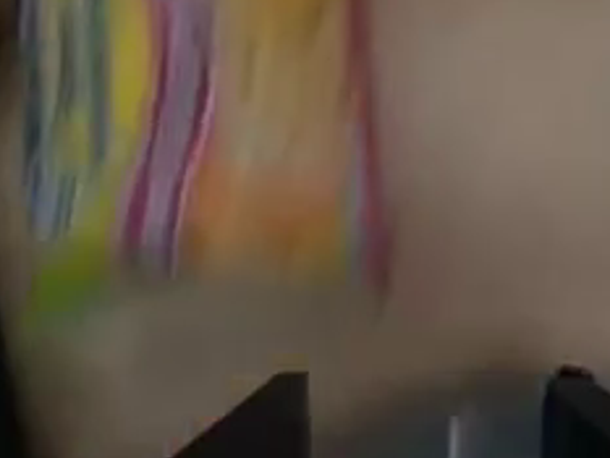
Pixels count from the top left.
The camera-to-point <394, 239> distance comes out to 0.28m.
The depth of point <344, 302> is 0.29m.
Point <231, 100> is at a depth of 0.25m.
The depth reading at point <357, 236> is 0.28m.
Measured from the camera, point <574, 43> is 0.26m away.
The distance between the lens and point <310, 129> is 0.25m.
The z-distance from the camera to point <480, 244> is 0.28m.
